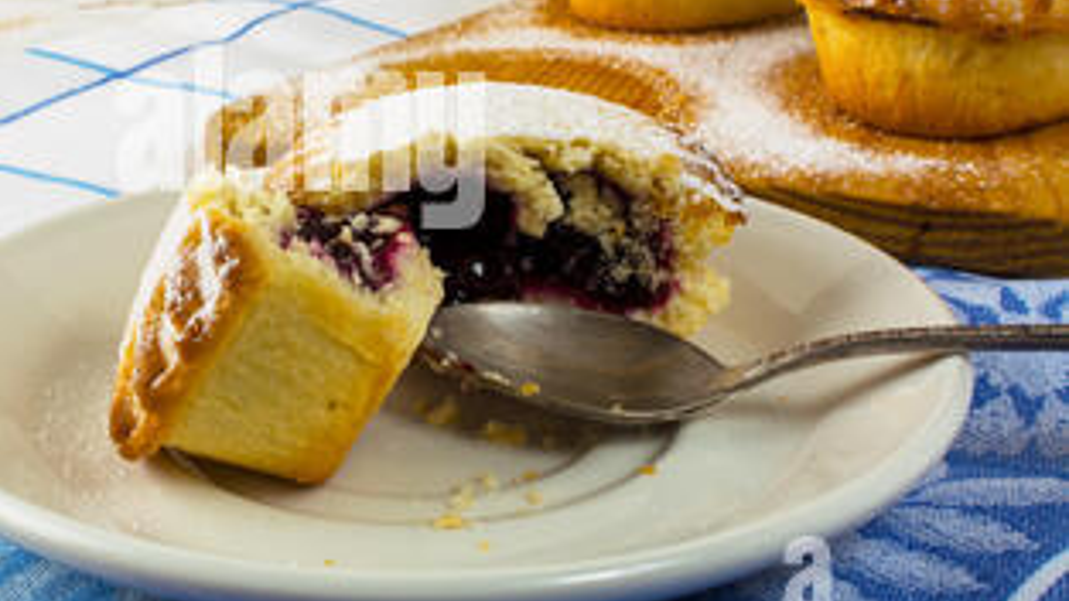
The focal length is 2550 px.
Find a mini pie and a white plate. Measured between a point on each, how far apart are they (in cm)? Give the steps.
Mini pie: pixel (391, 254), depth ≈ 42.7 cm
White plate: pixel (408, 472), depth ≈ 41.7 cm
Gap across the image ≈ 3.6 cm
Depth gap = 42.7 − 41.7 = 1.0 cm
Distance = √(gap across the image² + depth gap²) = √(3.6² + 1.0²) = 3.7 cm
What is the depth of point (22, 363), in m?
0.436
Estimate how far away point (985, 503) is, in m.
0.415
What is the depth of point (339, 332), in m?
0.415
